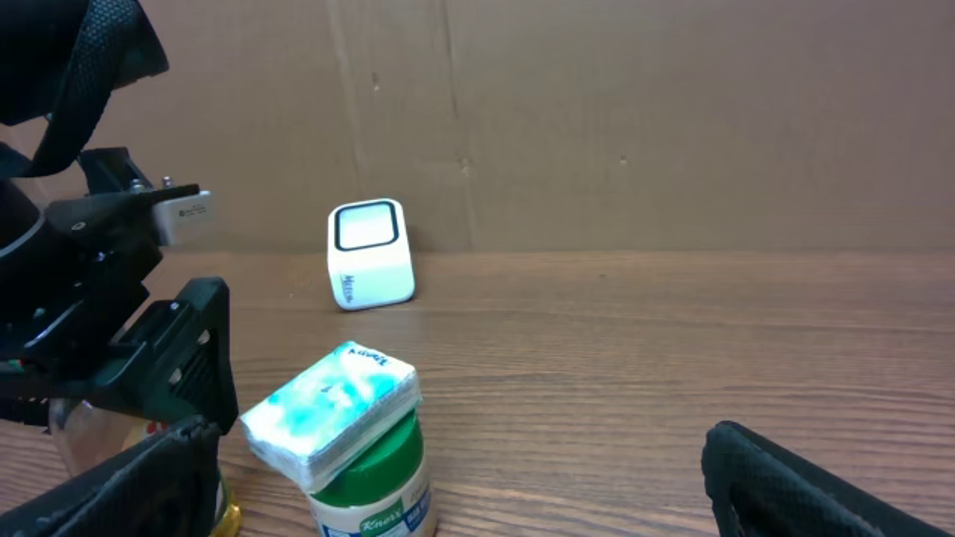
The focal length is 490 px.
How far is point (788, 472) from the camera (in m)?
0.071
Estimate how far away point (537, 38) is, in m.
0.528
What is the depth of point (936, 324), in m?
0.409
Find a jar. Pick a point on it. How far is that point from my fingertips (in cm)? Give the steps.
Where the fingertips would meet: pixel (471, 444), depth ≈ 9.5 cm
Jar: pixel (373, 504), depth ≈ 23.4 cm
Ahead = object depth − fingertip depth = 23.4 − 9.5 = 13.9 cm
Right of the fingertips ≈ -4.8 cm
Down from the fingertips ≈ 8.1 cm
Straight-line distance = √(ahead² + right² + down²) = √(13.9² + (-4.8)² + 8.1²) = 16.8 cm
